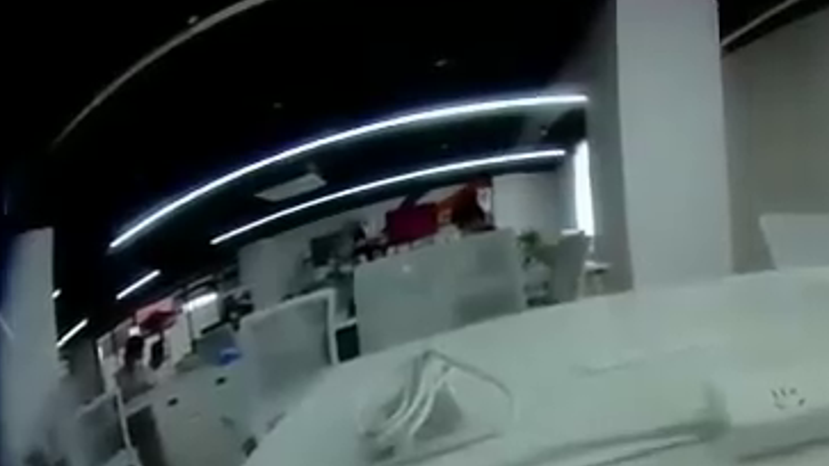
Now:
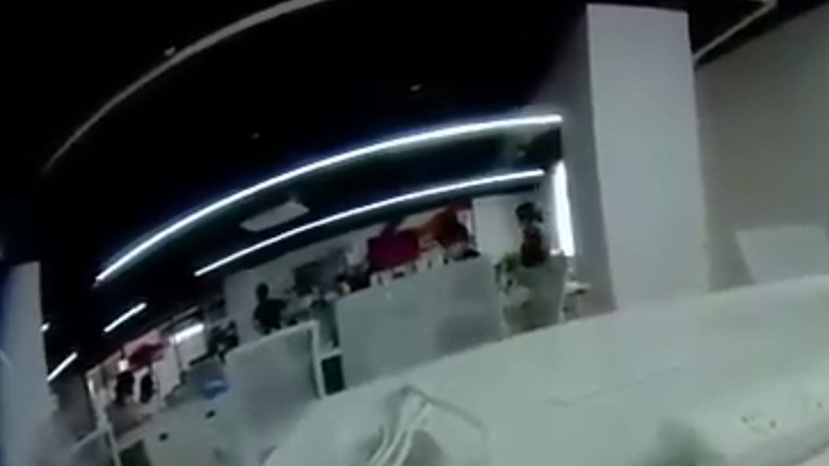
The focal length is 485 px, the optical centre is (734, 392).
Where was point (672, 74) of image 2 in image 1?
[699, 59]
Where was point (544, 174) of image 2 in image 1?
[566, 154]
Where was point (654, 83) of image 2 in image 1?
[681, 67]
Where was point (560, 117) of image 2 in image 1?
[585, 97]
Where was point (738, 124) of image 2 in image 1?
[765, 111]
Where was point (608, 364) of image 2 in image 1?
[631, 338]
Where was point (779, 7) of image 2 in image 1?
out of view
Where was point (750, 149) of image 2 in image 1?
[775, 137]
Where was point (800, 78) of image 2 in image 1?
[828, 69]
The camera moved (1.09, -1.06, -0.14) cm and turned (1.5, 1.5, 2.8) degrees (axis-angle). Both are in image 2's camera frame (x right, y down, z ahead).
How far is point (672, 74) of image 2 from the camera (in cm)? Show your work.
Same point in image 1: (699, 59)
Lens distortion: too large to triangulate
Depth by eye ~ 289.6 cm
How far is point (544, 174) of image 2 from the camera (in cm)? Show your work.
Same point in image 1: (566, 154)
Lens distortion: too large to triangulate
Depth by eye ~ 444.1 cm
